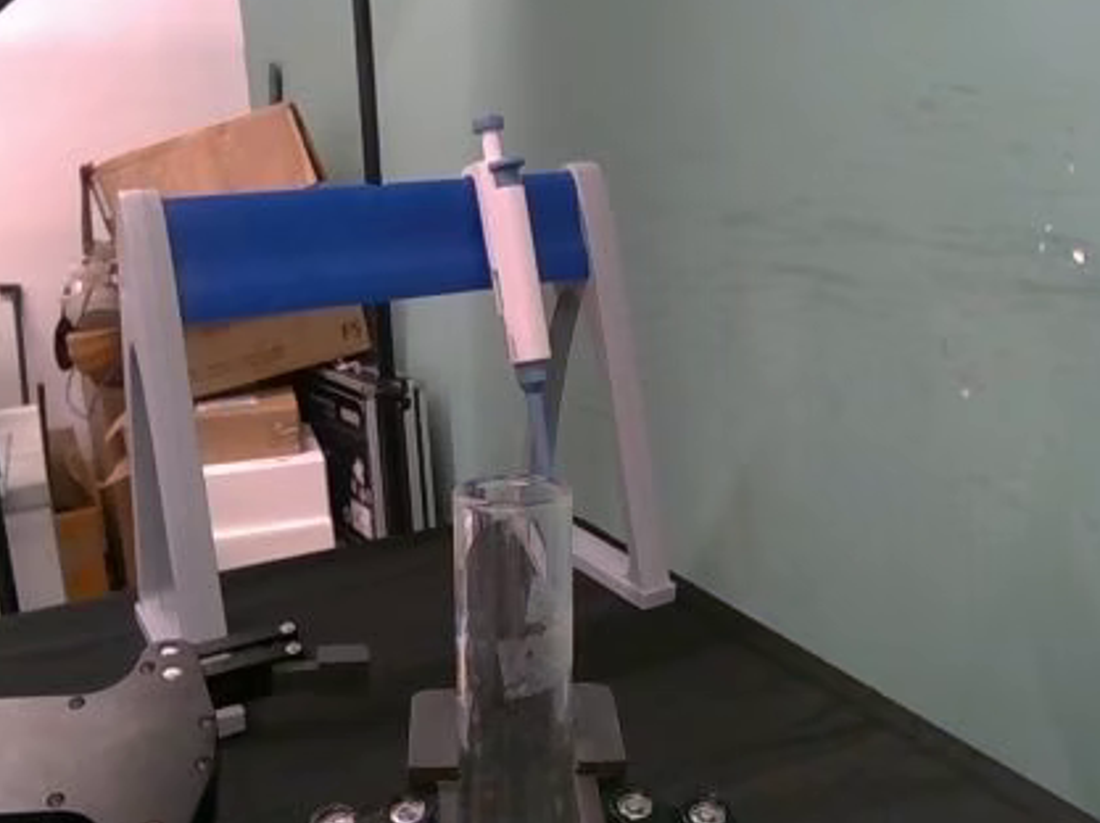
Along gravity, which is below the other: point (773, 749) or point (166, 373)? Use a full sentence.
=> Of point (773, 749) and point (166, 373), point (773, 749) is lower.
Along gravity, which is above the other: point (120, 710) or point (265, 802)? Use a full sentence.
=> The one that's higher is point (120, 710).
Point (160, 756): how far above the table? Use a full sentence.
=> Point (160, 756) is 124 millimeters above the table.
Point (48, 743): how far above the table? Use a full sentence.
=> Point (48, 743) is 129 millimeters above the table.
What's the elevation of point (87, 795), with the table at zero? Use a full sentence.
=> Relative to the table, the height of point (87, 795) is 122 millimeters.
